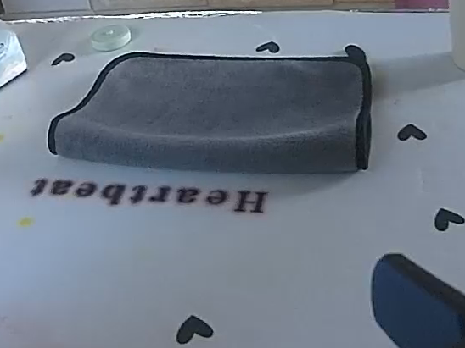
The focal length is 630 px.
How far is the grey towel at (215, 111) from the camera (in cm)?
60.8
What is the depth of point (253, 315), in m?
0.421
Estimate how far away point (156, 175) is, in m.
0.566
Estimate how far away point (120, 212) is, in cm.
53.4
